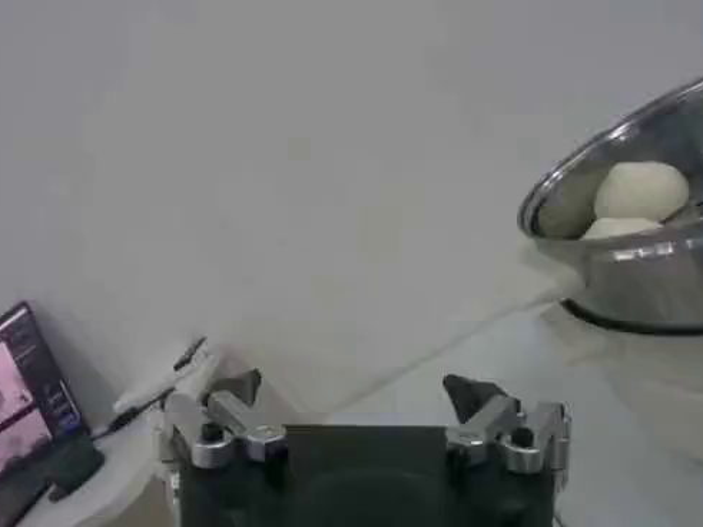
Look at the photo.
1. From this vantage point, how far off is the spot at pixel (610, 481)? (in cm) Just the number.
41.5
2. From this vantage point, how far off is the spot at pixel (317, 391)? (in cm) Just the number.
81.4
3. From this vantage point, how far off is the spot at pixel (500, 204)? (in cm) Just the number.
71.0
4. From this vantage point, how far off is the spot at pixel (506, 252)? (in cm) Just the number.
72.9
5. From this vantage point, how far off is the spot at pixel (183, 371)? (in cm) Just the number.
70.6
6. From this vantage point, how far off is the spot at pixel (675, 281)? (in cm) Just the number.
27.1
